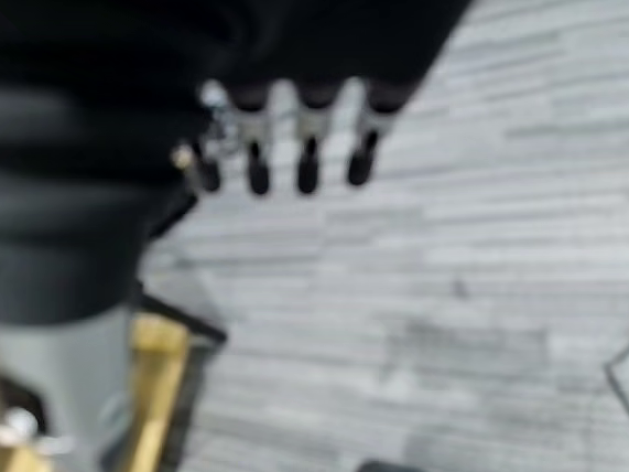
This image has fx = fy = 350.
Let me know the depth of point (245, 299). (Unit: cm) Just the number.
76.0
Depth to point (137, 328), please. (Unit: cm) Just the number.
64.7
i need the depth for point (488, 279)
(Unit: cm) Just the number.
61.6
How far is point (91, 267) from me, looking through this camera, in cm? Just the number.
7.3
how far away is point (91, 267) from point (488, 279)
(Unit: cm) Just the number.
64.7
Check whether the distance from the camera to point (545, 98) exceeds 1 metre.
No.
